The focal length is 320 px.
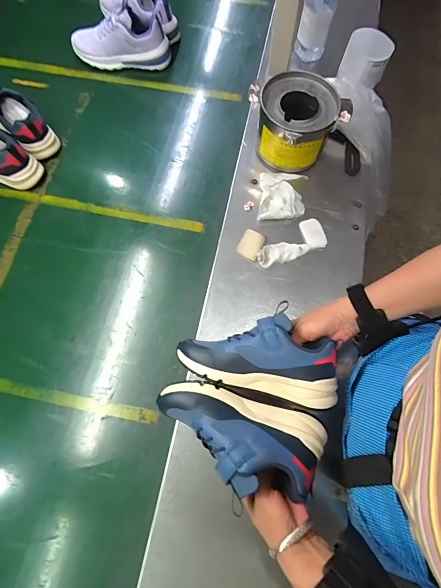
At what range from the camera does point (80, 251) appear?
24.23 inches

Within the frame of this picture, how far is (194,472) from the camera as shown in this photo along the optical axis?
47.1 centimetres

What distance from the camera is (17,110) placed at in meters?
0.63

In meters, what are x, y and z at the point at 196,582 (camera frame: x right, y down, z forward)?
(-0.029, 0.369, 0.433)

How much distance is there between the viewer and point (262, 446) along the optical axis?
365mm

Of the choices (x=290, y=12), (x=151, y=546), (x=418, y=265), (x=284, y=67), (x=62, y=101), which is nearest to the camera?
(x=418, y=265)

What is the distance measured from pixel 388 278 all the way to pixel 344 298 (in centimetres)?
5.9

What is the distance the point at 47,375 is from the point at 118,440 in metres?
0.16

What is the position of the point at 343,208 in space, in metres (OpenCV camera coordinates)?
(0.239, -0.166, 0.610)

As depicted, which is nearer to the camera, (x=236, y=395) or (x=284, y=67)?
(x=236, y=395)

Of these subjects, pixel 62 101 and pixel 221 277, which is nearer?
pixel 221 277

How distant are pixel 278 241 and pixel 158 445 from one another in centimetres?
39.2

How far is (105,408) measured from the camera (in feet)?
1.74

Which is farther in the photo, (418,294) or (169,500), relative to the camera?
(169,500)

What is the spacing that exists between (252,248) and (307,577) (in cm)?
43.9

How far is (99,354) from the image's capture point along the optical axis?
1.824ft

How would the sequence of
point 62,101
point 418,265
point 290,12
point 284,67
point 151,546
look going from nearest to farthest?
point 418,265
point 151,546
point 290,12
point 284,67
point 62,101

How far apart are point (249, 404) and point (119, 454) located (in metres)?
0.24

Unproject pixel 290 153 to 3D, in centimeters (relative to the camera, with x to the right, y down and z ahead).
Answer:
(13.0, -25.8, 58.0)

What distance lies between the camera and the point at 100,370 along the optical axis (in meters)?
0.55

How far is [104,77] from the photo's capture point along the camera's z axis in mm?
745

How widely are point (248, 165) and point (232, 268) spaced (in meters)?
0.22

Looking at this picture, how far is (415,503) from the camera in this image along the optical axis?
22.6 cm
